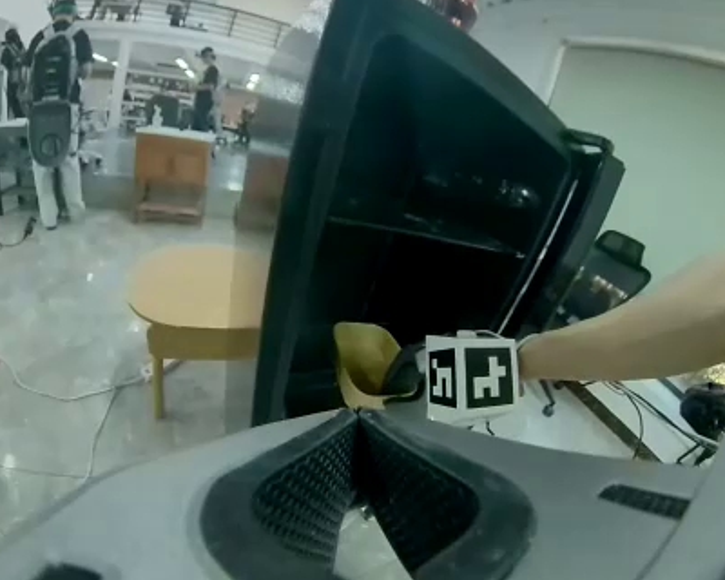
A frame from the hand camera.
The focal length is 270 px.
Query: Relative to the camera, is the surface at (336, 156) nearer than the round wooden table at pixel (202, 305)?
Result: yes
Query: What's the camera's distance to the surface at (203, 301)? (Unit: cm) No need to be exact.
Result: 69 cm
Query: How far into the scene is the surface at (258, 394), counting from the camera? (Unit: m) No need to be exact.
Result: 0.26 m
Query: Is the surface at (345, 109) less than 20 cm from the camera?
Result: yes
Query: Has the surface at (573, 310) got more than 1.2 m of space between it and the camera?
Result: yes
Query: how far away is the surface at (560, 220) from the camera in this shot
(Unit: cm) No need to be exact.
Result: 34 cm
